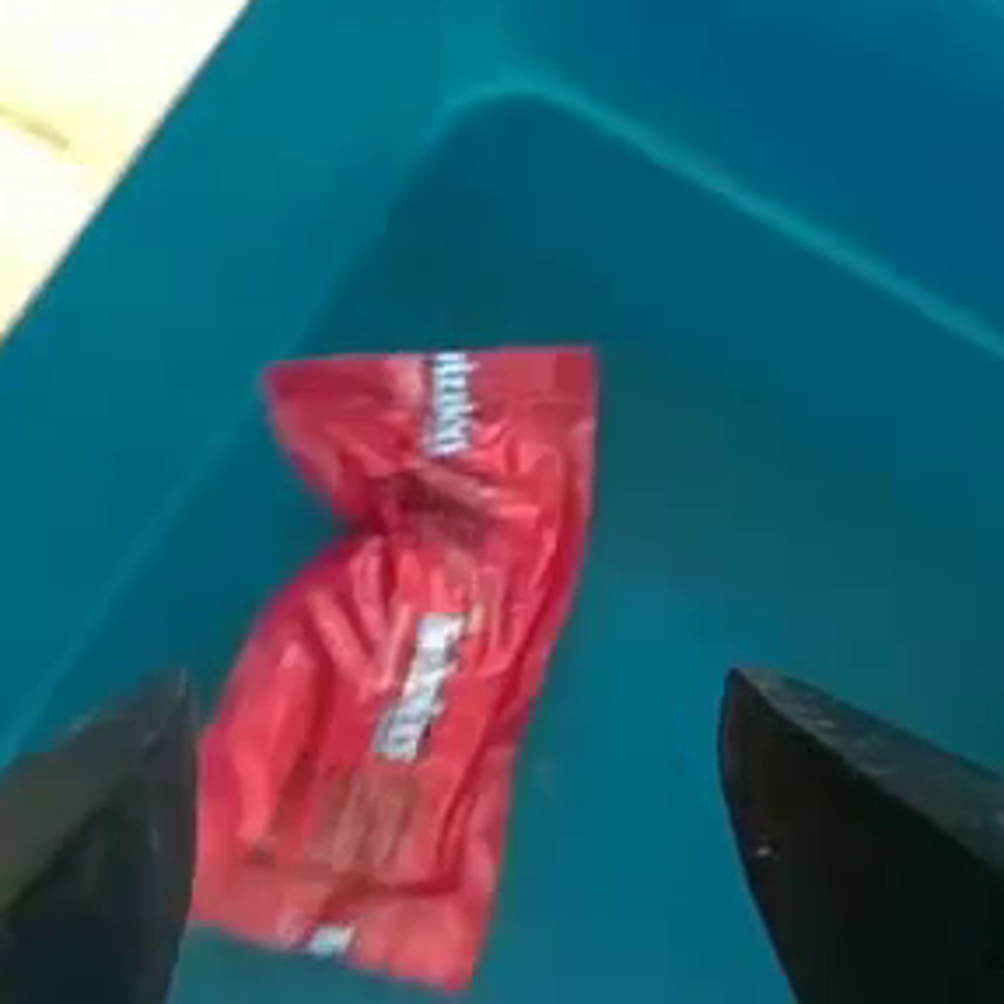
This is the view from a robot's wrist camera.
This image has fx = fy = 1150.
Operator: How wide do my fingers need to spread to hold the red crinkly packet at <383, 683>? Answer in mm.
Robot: The red crinkly packet at <383, 683>: about 49 mm.
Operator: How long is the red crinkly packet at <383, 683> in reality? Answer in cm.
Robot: About 9.9 cm.
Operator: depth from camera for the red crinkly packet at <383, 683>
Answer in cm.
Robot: The red crinkly packet at <383, 683> sits about 18.7 cm away.
